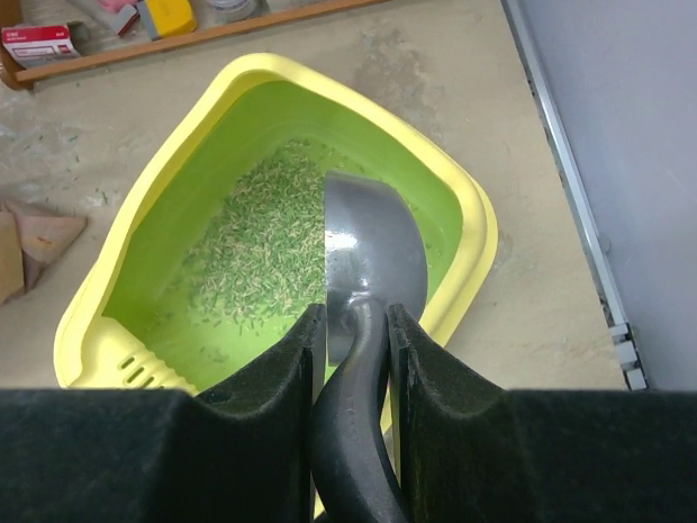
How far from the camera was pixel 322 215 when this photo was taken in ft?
1.496

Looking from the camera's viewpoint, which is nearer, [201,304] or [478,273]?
[478,273]

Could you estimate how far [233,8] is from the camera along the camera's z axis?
454 millimetres

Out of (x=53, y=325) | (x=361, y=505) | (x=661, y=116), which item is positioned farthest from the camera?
(x=53, y=325)

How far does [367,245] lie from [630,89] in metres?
0.354

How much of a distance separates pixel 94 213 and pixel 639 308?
584mm

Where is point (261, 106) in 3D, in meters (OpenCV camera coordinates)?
(-0.082, -0.145, 0.416)

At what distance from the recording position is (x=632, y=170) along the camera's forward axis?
1.314 feet

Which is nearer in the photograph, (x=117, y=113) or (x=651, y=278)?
(x=651, y=278)

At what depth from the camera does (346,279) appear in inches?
6.13

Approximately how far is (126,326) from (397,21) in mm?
427

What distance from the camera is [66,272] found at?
1.550 ft

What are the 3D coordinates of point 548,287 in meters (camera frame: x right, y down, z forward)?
(0.205, 0.027, 0.446)

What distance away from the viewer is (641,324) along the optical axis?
450 mm

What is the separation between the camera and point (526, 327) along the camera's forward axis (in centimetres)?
44.3

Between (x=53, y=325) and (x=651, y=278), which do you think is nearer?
(x=651, y=278)

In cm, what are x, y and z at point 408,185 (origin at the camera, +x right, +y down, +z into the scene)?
(6.2, -7.8, 45.1)

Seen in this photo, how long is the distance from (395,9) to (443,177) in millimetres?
282

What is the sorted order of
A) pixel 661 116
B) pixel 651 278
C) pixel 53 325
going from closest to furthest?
pixel 661 116, pixel 651 278, pixel 53 325

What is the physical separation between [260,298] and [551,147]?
35.1cm

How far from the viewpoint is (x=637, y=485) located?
0.030 meters

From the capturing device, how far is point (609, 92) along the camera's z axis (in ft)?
1.318

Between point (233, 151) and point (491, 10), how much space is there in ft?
1.050
